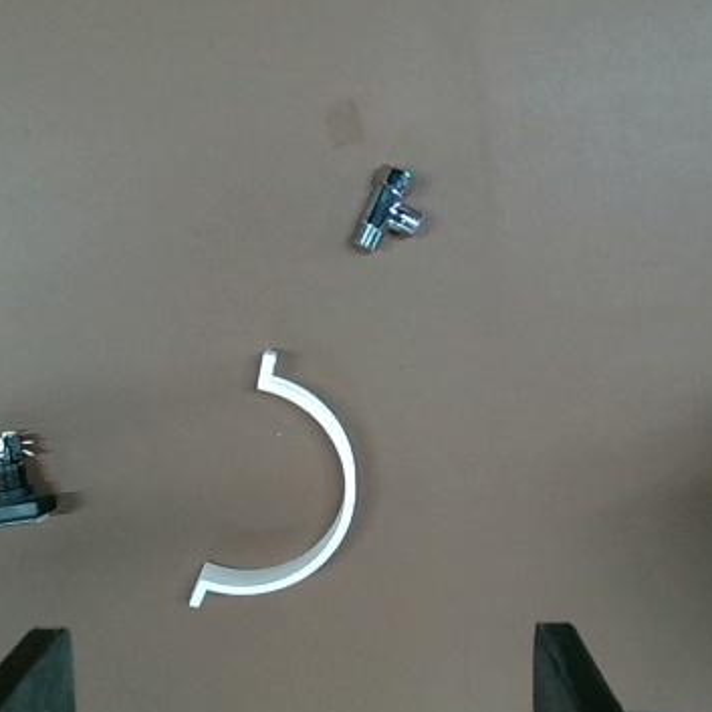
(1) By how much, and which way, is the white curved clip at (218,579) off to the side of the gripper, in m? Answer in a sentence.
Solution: It comes to 0.091 m to the left.
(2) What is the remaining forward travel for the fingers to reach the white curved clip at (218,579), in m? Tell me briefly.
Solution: Around 0.393 m to go.
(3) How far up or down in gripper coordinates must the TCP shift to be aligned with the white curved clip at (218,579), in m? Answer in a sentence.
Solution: It's 0.142 m down in the gripper's frame.
